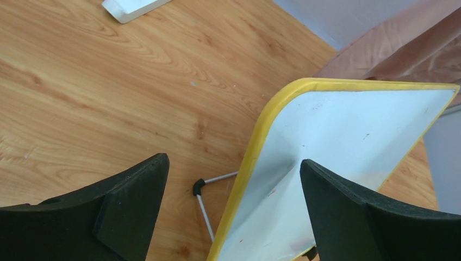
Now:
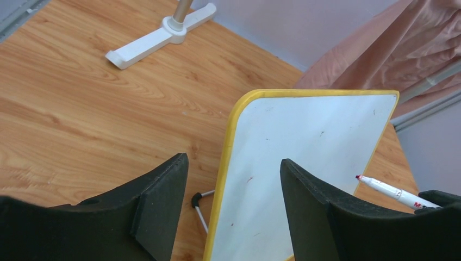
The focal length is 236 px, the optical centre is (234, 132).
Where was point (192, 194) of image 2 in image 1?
[194, 181]
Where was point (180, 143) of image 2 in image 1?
[186, 119]
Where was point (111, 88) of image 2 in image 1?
[108, 46]
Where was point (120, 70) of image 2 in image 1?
[120, 24]
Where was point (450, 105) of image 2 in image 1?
out of view
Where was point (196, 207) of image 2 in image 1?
[197, 196]
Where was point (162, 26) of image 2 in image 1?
out of view
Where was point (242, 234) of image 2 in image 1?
[250, 248]
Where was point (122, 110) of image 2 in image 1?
[120, 74]
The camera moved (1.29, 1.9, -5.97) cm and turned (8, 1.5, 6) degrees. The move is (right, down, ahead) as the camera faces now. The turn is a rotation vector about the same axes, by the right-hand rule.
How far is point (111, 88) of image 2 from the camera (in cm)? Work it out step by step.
Same point in image 1: (108, 46)
Lens distortion: small
Without the rotation = (108, 46) rotated by (-8, -1.5, -6) degrees = (98, 94)
Parallax in x = 98 - 111 = -13 px
Pixels from centre = 98 - 234 = -136 px
Depth = (focal length * move right - pixels from centre * move ahead) / parallax = (236 * 1.29 - (-136) * (-5.97)) / (-13) = (304.44 - 811.92) / (-13) = -507.48 / (-13) = 39.0 cm
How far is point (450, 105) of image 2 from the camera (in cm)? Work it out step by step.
Same point in image 1: out of view, so can't triangulate
Depth by eye ~ 84.6 cm
